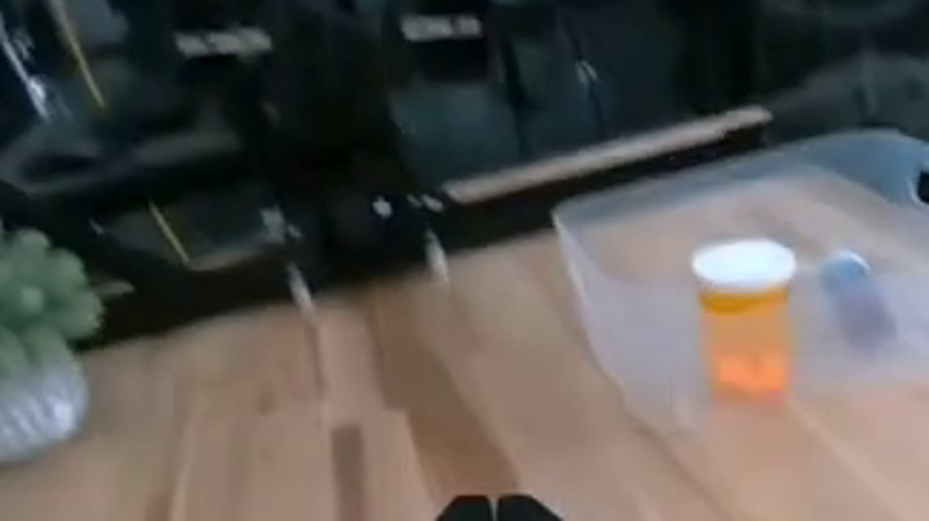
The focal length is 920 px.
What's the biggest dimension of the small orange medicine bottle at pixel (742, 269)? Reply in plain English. Roughly 0.072 metres.
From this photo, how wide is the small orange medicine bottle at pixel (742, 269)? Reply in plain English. About 0.038 metres.
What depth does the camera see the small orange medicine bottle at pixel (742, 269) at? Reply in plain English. Approximately 0.416 metres.
